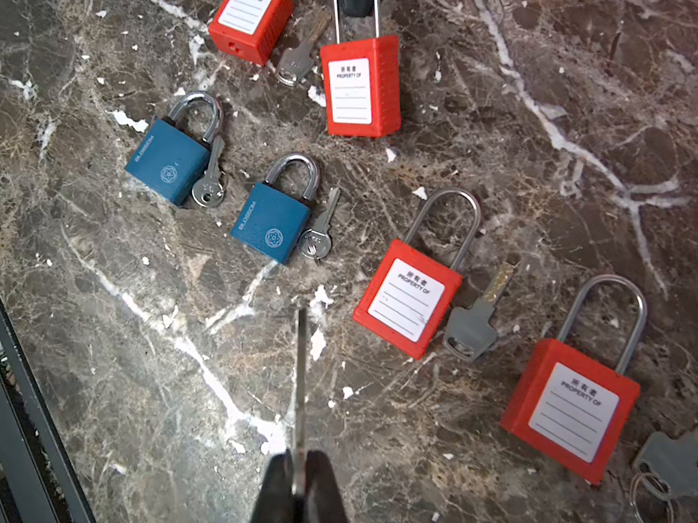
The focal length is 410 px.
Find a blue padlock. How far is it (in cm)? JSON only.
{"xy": [167, 164], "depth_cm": 25.7}
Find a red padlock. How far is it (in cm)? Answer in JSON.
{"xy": [414, 285], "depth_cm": 20.6}
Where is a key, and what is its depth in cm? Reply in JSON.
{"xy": [313, 240], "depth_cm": 24.2}
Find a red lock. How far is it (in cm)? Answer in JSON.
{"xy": [248, 25], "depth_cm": 26.1}
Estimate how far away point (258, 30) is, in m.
0.259
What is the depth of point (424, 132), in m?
0.243
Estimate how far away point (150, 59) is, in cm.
29.7
